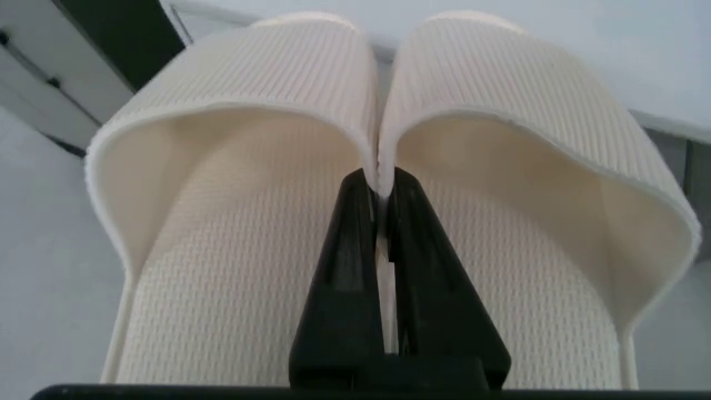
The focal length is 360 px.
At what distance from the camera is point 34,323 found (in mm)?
1108

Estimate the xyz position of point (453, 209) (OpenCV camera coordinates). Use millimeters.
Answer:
(51, 6, 181)

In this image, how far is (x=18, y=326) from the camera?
110.9 cm

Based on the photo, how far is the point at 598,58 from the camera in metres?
0.286

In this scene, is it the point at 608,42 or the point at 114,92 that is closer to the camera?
the point at 608,42

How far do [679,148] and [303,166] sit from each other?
333 millimetres

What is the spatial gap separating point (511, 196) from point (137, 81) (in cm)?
59.4

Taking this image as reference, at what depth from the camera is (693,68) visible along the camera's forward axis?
27.2cm

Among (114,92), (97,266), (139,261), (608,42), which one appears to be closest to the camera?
(139,261)

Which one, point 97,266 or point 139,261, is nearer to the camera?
point 139,261

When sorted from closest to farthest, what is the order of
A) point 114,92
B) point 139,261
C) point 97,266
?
point 139,261 < point 114,92 < point 97,266

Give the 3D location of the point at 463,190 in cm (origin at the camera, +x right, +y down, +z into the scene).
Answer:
(5.9, -0.4, 19.2)

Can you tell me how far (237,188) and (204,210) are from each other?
22mm

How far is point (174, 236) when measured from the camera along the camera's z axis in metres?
0.202

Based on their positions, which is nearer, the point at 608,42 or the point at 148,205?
the point at 148,205

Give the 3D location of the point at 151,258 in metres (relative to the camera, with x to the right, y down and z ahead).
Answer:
(-0.109, 0.033, 0.197)

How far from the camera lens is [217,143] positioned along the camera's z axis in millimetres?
216

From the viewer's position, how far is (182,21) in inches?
14.27

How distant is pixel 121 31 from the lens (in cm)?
52.6

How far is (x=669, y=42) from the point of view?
0.290 metres

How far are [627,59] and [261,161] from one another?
0.291 m

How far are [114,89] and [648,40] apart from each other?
64.4 centimetres
